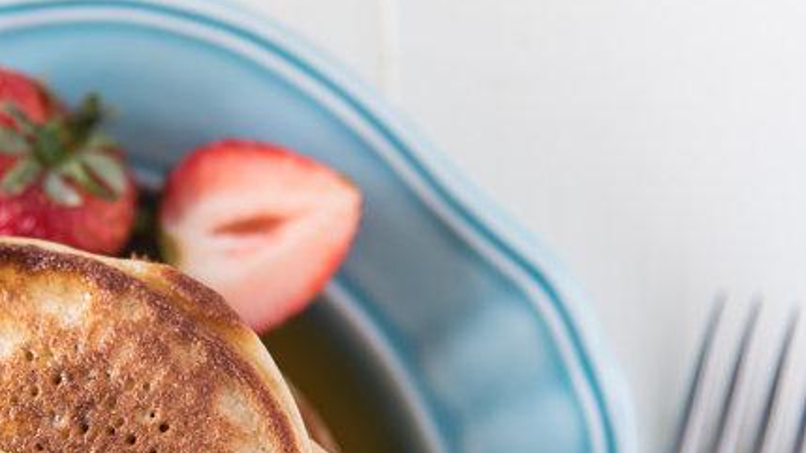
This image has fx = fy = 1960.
Determine whether the halved strawberry at (258, 226) is narrower than 0.01 meters. Return a boolean.
False
